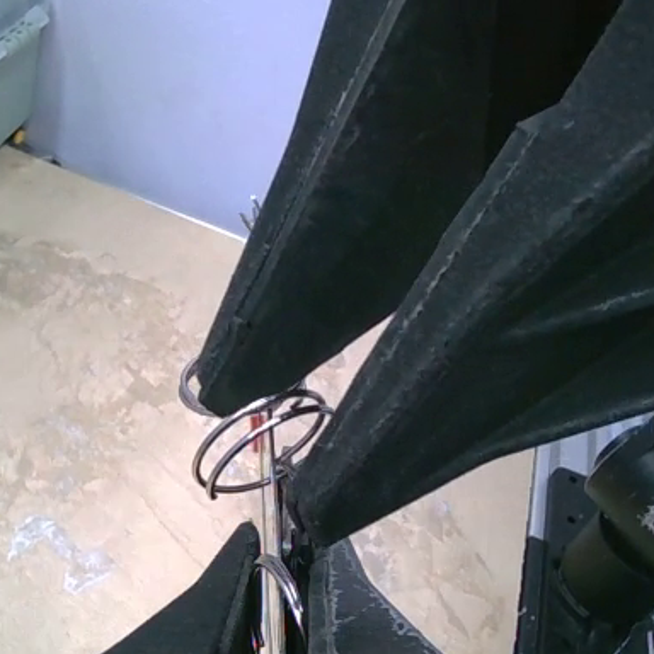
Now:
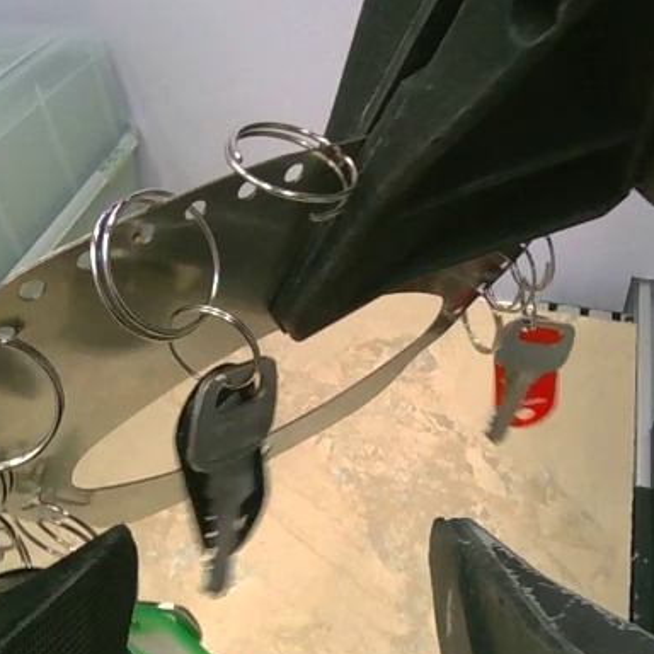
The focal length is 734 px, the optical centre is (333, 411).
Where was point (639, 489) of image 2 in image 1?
[532, 539]
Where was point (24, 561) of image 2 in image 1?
moved
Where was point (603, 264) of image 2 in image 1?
hidden
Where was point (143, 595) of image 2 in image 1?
out of view
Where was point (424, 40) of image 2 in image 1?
moved
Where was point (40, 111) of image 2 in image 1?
out of view
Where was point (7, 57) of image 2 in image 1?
out of view
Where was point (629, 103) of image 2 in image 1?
moved
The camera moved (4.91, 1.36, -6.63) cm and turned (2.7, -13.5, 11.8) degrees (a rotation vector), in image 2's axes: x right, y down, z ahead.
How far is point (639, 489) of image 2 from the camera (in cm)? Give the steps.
Same point in image 1: (532, 539)
Lens distortion: small
With the camera's turn undone = (532, 539) rotated by (-2.7, 13.5, -11.8) degrees = (765, 523)
Disparity in x = 765 − 639 = 126 px
Pixels from centre = 765 − 333 = 432 px
Depth = (focal length × move right − pixels from centre × move ahead) ÷ disparity = (734 × 4.91 − 432 × (-6.63)) ÷ 126 = (3603.94 − (-2864.16)) ÷ 126 = 6468.1 ÷ 126 = 51.3 cm
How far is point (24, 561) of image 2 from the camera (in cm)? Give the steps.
Same point in image 1: it moved, so can't triangulate
Estimated depth ≈ 13.0 cm
